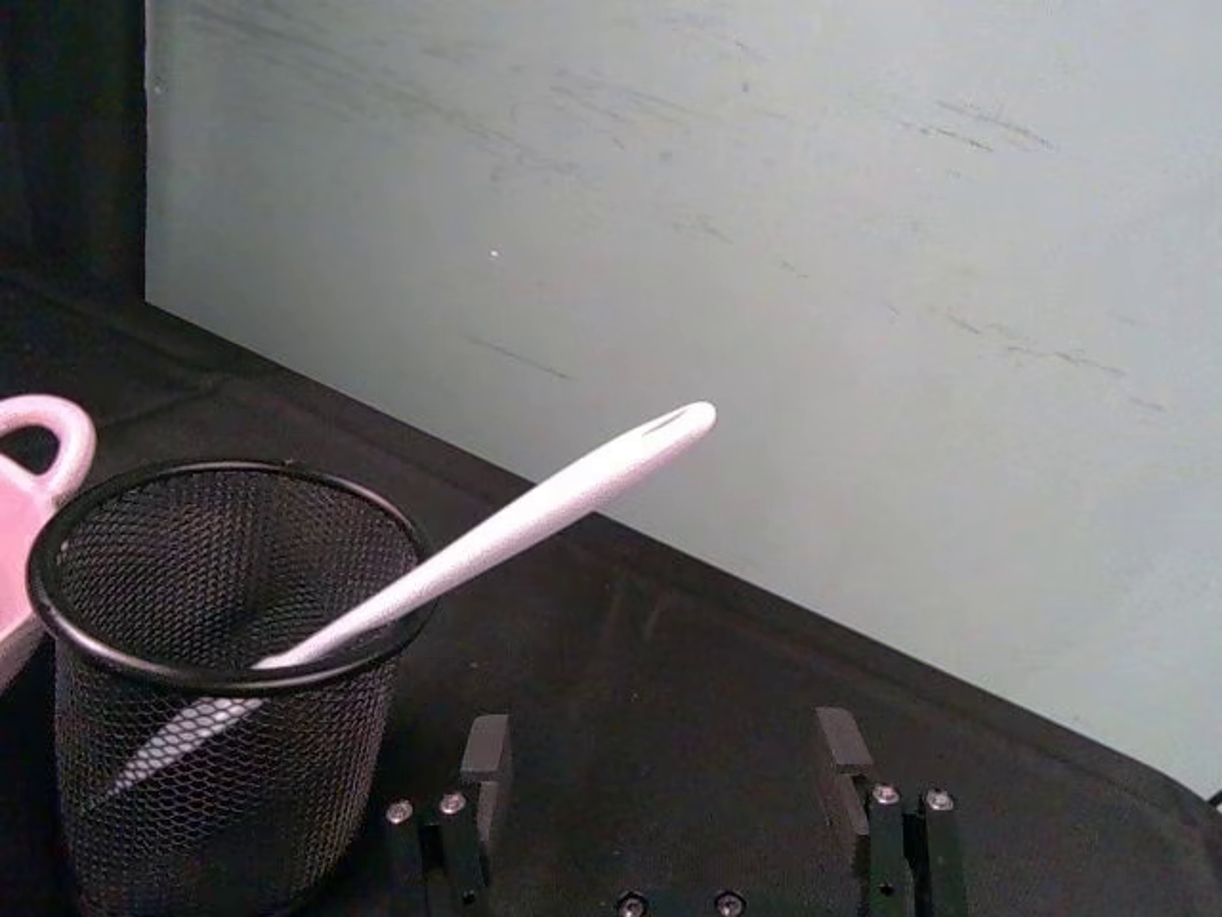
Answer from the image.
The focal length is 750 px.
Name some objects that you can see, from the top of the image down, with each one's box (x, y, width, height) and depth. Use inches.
- white plastic utensil: [103, 403, 613, 397], 5.8 in
- black mesh pen holder: [31, 462, 401, 455], 6.5 in

